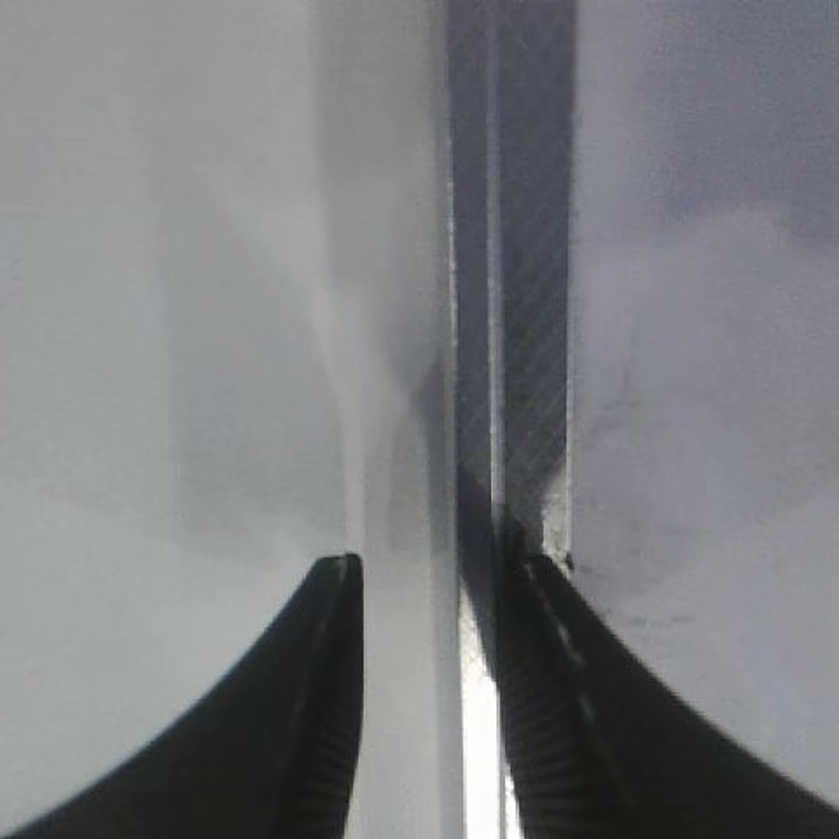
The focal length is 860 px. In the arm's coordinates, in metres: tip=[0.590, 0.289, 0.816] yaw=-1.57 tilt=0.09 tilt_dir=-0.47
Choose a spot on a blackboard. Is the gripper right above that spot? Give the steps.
Blackboard: pixel (528, 350)
Going straight down, the gripper lands at: (434, 627)
Offset right in the image ≈ 0.011 m
Offset up in the image ≈ 0.042 m
Image right, in the arm's axes = (cos(yaw), sin(yaw)) = (cos(-1.57), sin(-1.57)) = (0.001, -1.000)
Image up, in the arm's axes = (-sin(yaw), cos(yaw)) = (1.000, 0.001)
Move = offset right * image right + offset up * image up = 0.011 * (0.001, -1.000) + 0.042 * (1.000, 0.001) = (0.042, -0.011) m
Goal = tip + move = (0.590, 0.289) + (0.042, -0.011) = (0.632, 0.278) m
Length of the move = sqrt(0.042^2 + (-0.011)^2) = 0.043 m
Lined up (within 0.02 m)? 0.043 >= 0.02, so no
